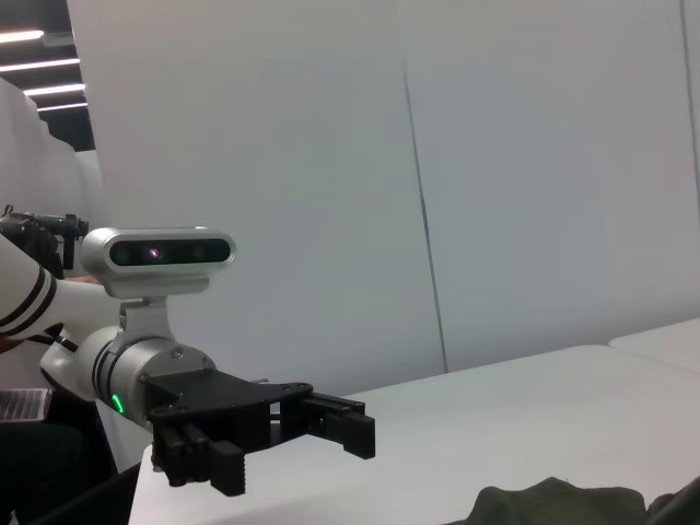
### Range to the surface at (388, 242) (cm)? Number only.
95.0

### I want to know how far the surface at (579, 231) is from the camera. Measure in cm. Number only.
98.8

### Which one's nearer, the surface at (564, 194) or the surface at (251, 440)?
surface at (251, 440)

### At what distance from the camera does the surface at (573, 322) appear (cm)? Number only.
100.3

### Roughly how far is the surface at (403, 120) from the surface at (564, 194) in the actual scene (cm)? Number only.
26.4

### How far is the surface at (403, 120) from me, looking through this camera (cm)? Number only.
93.0

### Taking 40 cm as the threshold, is the surface at (101, 79) beyond it from the camera? (Y/N)
Y

### distance from the surface at (251, 440) to the surface at (579, 231) (cm)? Number only.
74.5

